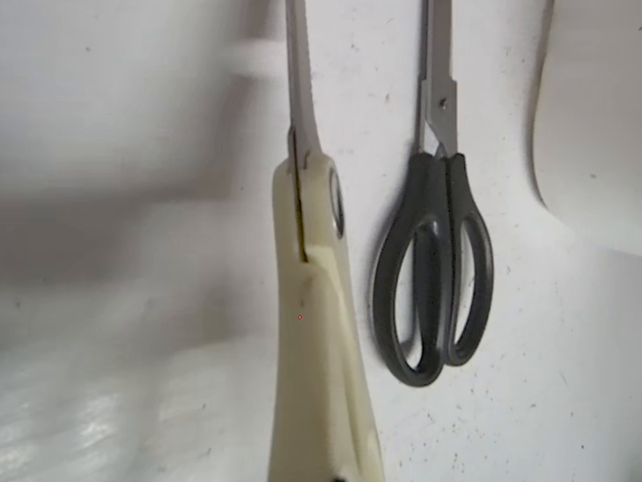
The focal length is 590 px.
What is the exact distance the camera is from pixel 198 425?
0.149 metres

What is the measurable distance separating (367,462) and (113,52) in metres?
0.087

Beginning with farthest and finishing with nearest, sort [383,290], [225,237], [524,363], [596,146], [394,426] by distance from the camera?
[524,363] → [596,146] → [394,426] → [383,290] → [225,237]

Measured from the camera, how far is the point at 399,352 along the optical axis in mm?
196

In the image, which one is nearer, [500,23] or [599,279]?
[500,23]

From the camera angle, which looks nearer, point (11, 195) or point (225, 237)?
point (11, 195)

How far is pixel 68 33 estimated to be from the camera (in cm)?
10.9

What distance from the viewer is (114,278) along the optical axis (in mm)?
125

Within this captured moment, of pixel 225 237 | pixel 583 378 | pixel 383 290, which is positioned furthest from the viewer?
pixel 583 378

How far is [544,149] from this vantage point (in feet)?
0.841

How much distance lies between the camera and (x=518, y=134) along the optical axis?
0.860 feet

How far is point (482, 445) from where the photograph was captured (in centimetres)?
27.4

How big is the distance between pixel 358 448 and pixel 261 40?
0.092m

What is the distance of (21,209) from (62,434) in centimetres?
4.5

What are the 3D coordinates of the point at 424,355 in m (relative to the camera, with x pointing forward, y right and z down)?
(0.213, 0.035, 0.036)

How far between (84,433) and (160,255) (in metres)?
0.038

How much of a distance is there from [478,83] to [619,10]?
2.50 inches

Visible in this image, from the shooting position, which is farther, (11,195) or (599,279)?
(599,279)

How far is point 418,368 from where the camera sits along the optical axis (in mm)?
212

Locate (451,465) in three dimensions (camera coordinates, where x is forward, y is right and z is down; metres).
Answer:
(0.254, 0.052, 0.084)

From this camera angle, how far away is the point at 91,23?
11.2 centimetres

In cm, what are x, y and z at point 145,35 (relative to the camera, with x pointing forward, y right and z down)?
(12.1, -3.7, -4.1)

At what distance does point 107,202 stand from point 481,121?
0.162 metres
